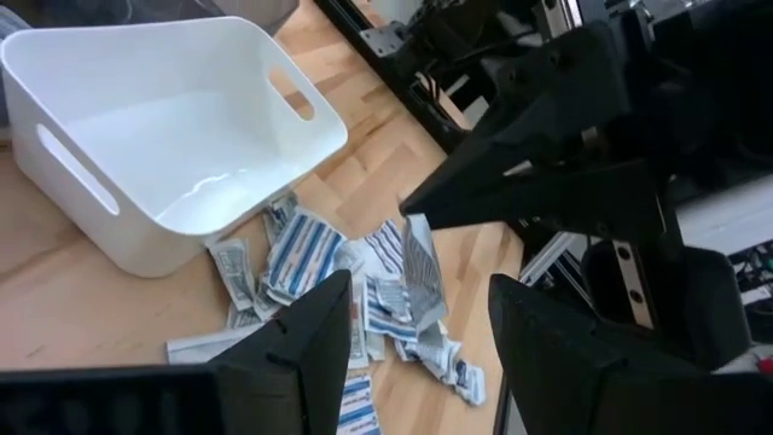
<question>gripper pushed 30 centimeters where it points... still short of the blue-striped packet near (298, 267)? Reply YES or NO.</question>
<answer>NO</answer>
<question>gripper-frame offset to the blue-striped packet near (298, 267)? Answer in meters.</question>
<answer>left 0.084, down 0.087, forward 0.186</answer>
